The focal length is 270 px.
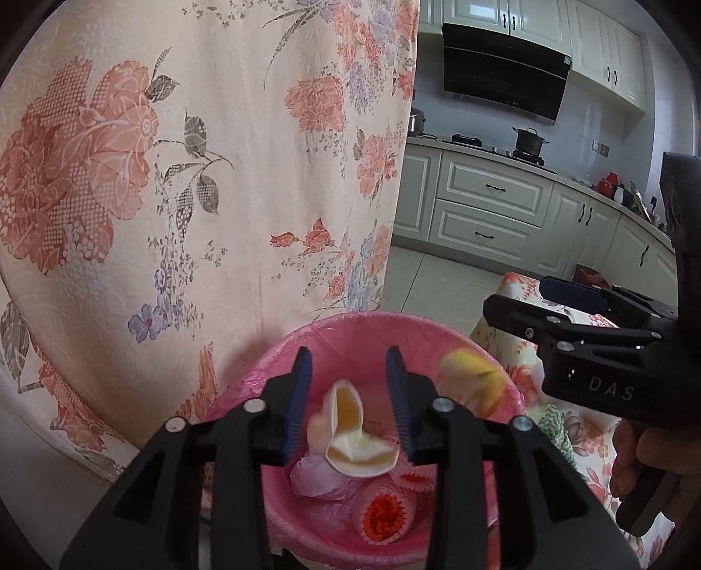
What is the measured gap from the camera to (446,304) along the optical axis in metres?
1.407

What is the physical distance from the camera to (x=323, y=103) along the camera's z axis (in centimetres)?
22.5

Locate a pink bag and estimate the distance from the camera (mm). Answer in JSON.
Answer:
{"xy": [350, 337], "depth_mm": 287}

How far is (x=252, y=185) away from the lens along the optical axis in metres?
0.207

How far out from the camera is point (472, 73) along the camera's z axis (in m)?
1.293

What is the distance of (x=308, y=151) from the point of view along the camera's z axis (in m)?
0.249

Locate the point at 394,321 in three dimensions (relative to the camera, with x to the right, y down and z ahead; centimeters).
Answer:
(4.8, 3.4, 28.0)

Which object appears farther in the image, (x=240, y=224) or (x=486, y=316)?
(x=240, y=224)

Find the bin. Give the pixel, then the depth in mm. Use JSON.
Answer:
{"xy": [456, 340], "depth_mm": 254}

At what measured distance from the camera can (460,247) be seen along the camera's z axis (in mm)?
1700

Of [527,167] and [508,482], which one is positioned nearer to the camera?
[508,482]

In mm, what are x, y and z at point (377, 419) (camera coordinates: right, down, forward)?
(39, 179, 339)

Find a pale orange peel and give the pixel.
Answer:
(350, 438)

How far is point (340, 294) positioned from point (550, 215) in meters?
1.638

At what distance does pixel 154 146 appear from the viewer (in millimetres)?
101

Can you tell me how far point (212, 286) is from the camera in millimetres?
196

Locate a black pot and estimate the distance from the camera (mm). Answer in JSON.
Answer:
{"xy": [530, 140], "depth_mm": 1296}

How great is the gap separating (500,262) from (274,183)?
176.8 cm

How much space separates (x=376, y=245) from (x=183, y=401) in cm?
48.8

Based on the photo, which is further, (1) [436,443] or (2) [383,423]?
(2) [383,423]

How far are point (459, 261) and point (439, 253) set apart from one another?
15.8 cm

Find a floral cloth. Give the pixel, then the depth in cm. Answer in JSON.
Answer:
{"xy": [197, 175], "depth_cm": 15.3}
